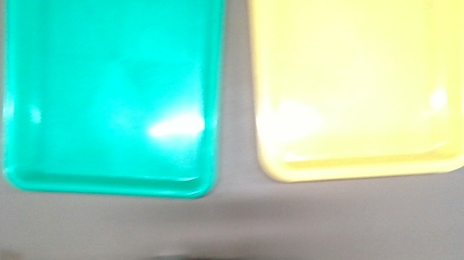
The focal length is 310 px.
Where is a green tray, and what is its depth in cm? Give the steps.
Position in the image: (116, 84)
Opposite edges: (4, 84), (219, 88)
Span in the image = √((219 − 4)² + (88 − 84)²) = 215 px
True span ≈ 25.5 cm
Depth = focal length × true span ÷ span in the image = 310 × 25.5 ÷ 215 = 36.8 cm
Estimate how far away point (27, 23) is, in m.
0.376
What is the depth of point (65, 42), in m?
0.389
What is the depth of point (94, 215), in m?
0.399
